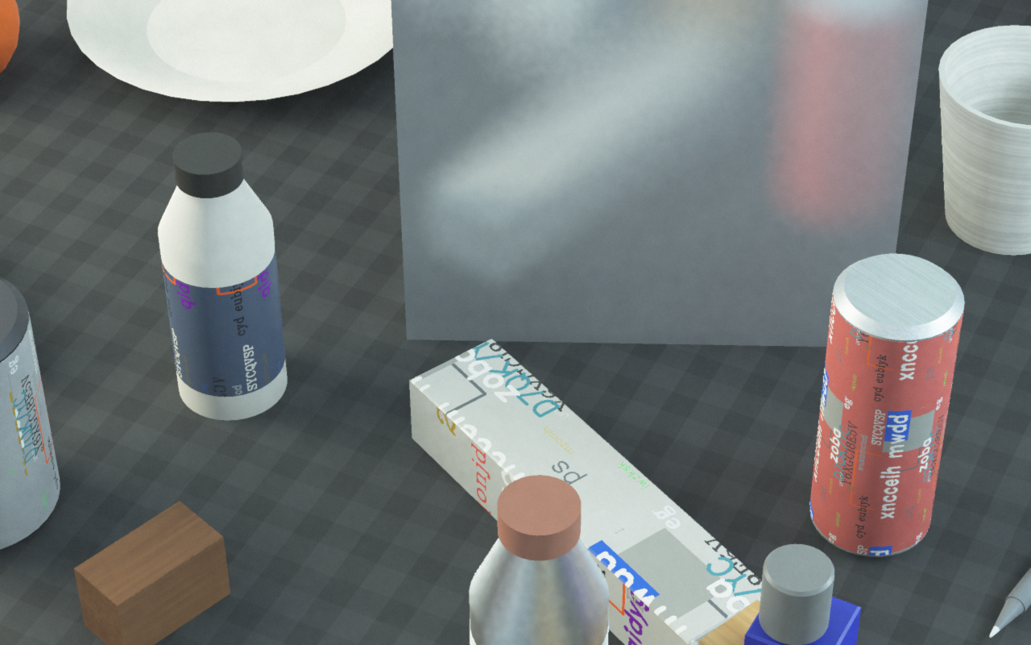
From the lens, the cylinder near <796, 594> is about 0.851 m away.
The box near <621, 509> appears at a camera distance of 1.022 m.
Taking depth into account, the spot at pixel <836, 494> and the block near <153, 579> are 0.290 m apart.
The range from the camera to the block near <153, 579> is 0.997 m.
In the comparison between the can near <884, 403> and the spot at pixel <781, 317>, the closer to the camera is the can near <884, 403>.
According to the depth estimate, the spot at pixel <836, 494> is 1.033 m from the camera.
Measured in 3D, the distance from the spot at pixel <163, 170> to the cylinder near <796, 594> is 0.526 m.
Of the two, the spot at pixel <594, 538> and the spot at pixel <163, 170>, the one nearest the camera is the spot at pixel <594, 538>.
